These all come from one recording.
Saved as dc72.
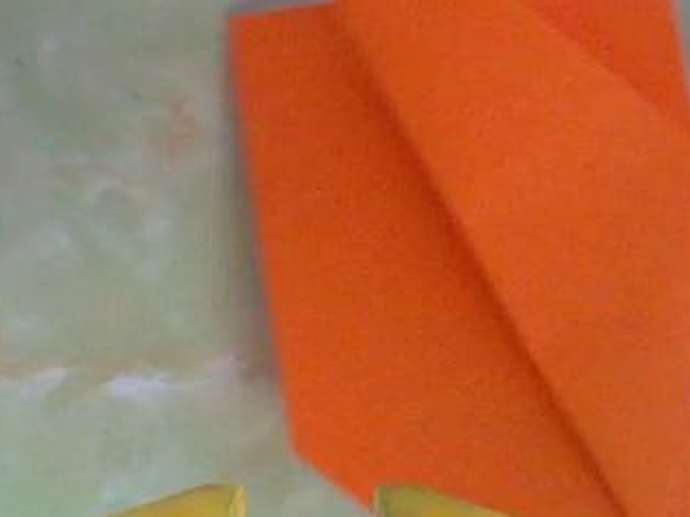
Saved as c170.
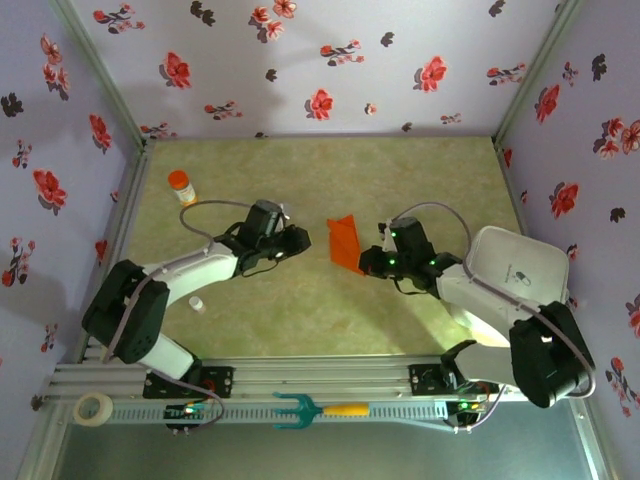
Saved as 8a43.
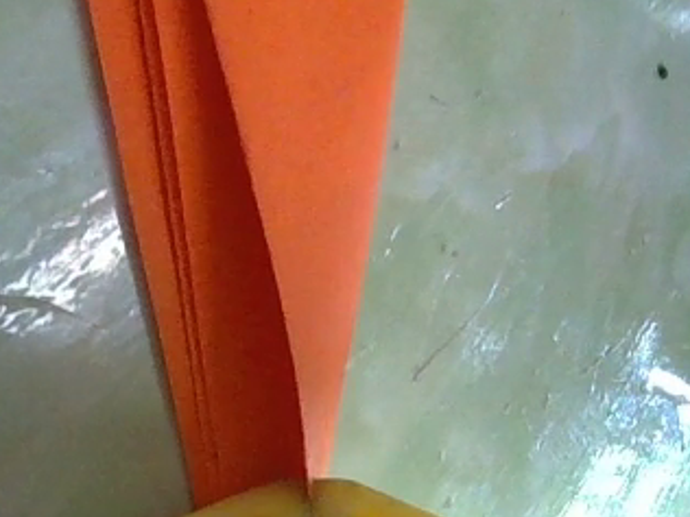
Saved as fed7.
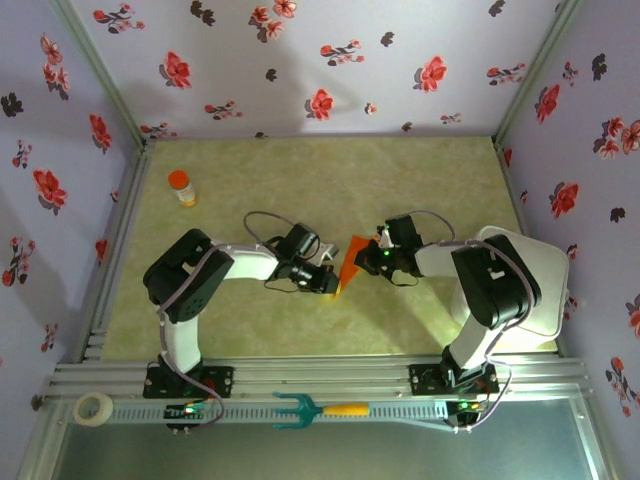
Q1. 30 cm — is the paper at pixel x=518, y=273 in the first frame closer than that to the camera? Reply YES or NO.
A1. YES

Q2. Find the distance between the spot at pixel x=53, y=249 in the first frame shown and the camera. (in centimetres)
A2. Estimated at 17.0 cm.

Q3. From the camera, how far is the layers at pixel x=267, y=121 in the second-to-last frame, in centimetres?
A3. 8.1 cm from the camera.

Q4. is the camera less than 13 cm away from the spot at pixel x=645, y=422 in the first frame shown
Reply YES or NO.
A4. NO

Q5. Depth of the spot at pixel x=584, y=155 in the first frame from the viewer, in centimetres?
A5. The spot at pixel x=584, y=155 in the first frame sits about 16.7 cm away.

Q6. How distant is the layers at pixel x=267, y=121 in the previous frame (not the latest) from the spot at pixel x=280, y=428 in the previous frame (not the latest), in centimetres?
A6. Roughly 3.3 cm.

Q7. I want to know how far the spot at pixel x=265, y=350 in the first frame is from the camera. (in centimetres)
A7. Its depth is about 20.9 cm.

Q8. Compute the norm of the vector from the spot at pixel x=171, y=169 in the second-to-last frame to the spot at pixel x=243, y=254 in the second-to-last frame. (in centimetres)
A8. 1.2 cm or so.

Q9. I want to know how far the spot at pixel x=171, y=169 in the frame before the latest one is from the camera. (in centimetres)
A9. Looks like 7.4 cm.

